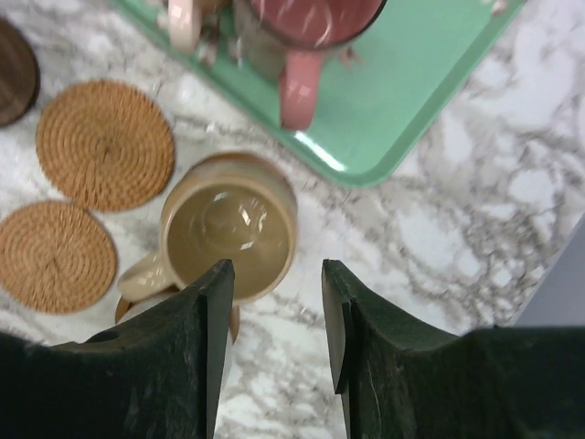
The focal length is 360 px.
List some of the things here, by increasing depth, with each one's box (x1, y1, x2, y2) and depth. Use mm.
- pink mug: [234, 0, 386, 131]; 193 mm
- beige mug: [166, 0, 230, 54]; 217 mm
- round woven coaster: [0, 17, 40, 126]; 274 mm
- round woven coaster: [37, 80, 175, 211]; 294 mm
- round woven coaster: [0, 200, 117, 314]; 304 mm
- beige mug: [118, 153, 298, 305]; 311 mm
- green tray: [111, 0, 523, 187]; 324 mm

